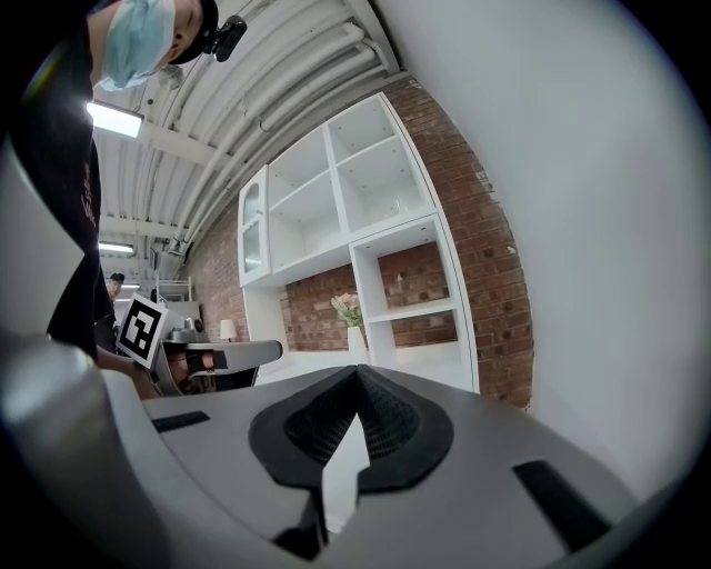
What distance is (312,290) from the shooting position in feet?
3.33

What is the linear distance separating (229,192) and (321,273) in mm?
1822

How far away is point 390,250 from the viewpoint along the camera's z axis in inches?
25.79

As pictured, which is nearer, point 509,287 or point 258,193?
point 509,287

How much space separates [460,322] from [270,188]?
3.452 ft

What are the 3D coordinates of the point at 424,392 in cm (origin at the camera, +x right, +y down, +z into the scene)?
(3.3, 5.3, 6.9)

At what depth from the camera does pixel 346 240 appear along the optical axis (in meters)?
0.55

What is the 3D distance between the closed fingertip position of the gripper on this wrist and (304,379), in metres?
0.03

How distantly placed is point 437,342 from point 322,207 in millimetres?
869

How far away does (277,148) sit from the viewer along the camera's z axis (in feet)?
4.17

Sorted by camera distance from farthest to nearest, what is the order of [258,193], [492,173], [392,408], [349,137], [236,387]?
[258,193] → [349,137] → [492,173] → [236,387] → [392,408]

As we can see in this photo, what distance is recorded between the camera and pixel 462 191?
63.9cm

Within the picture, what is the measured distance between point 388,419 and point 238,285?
72.80 inches

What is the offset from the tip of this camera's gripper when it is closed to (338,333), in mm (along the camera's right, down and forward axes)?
(-99, 240, 821)

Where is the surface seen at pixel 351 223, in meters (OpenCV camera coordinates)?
(-0.018, -0.206, 0.568)

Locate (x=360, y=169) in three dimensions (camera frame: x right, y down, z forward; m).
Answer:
(0.015, -0.460, 0.605)

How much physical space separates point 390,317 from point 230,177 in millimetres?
2234

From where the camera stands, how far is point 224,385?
6.17 inches

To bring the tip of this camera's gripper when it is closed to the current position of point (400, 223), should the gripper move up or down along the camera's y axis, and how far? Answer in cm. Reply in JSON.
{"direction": "up", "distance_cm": 22.4}

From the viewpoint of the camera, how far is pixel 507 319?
21.86 inches

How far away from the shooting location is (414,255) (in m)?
0.74

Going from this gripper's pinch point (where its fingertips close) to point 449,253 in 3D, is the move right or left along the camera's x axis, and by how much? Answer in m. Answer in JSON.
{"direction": "right", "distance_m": 0.248}

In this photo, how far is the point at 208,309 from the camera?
6.462ft

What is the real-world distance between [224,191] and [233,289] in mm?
1128

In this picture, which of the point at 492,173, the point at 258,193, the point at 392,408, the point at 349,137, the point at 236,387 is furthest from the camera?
the point at 258,193

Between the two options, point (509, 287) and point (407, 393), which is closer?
point (407, 393)

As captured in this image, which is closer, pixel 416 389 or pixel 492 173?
pixel 416 389
